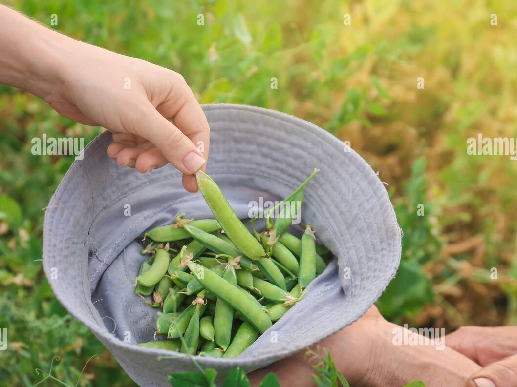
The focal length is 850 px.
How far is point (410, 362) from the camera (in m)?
0.772
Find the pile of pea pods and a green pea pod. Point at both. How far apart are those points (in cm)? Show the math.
Pile of pea pods: pixel (225, 274), depth ~ 73.0 cm
Green pea pod: pixel (228, 217), depth ~ 72.5 cm
Offset across the image ~ 4.9 cm
Depth offset = 73.0 - 72.5 = 0.5 cm
Straight-line distance = sqrt(offset across the image**2 + depth offset**2) = sqrt(4.9**2 + 0.5**2) = 4.9 cm
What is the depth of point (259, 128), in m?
0.771
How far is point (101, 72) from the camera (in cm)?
67.7
